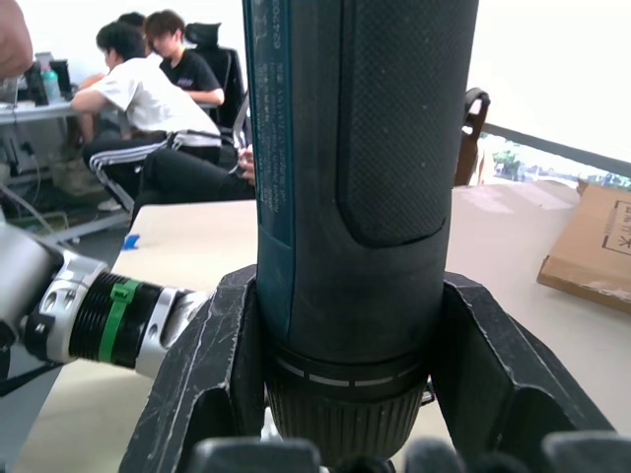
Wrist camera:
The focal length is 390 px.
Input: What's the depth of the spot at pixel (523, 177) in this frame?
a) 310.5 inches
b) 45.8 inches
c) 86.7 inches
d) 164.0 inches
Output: b
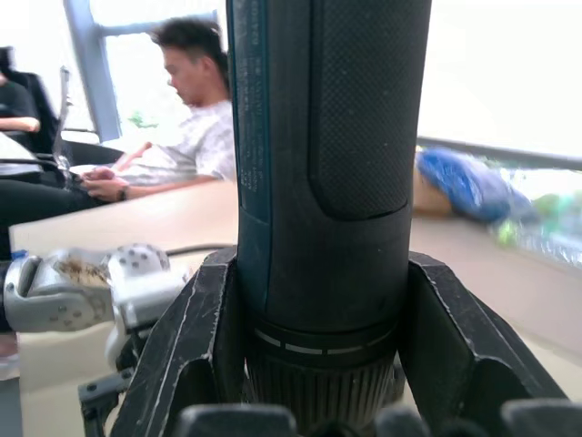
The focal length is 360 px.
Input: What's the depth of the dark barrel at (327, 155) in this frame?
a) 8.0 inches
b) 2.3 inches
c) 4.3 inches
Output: b
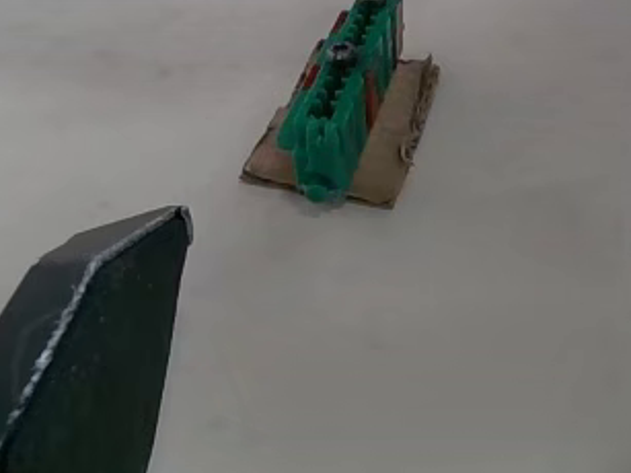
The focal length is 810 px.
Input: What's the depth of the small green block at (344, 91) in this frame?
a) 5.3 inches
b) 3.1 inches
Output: a
